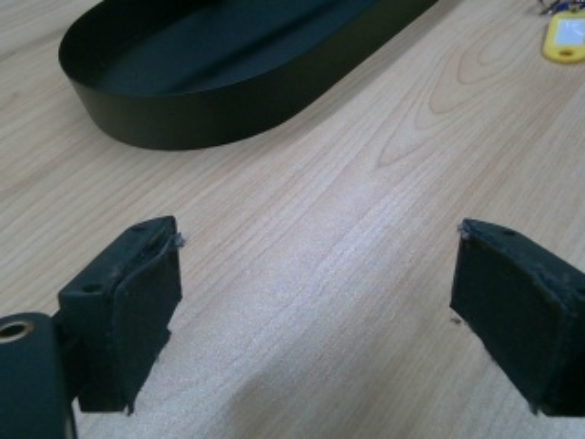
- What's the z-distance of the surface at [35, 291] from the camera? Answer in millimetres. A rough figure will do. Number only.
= 150
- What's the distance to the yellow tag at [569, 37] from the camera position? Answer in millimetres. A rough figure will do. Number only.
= 217
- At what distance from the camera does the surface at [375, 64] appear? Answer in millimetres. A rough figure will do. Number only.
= 225
